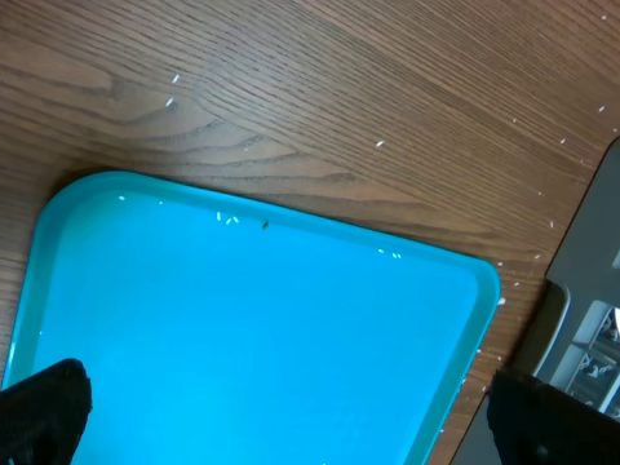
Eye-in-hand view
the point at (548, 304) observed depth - 46.6cm
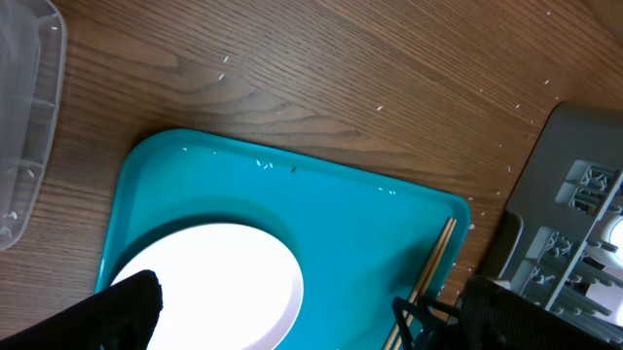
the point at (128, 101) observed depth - 24.2cm
